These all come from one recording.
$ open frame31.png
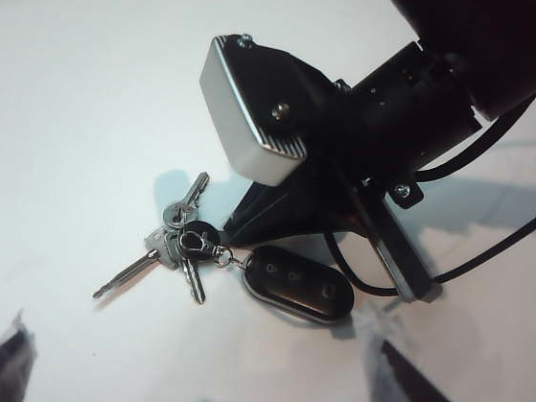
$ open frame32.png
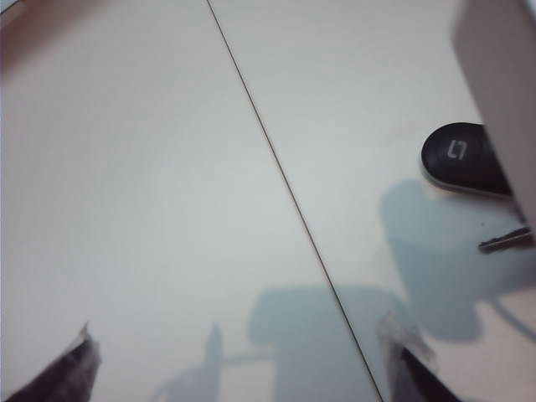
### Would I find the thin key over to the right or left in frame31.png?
Left

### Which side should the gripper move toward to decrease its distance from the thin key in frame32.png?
Right

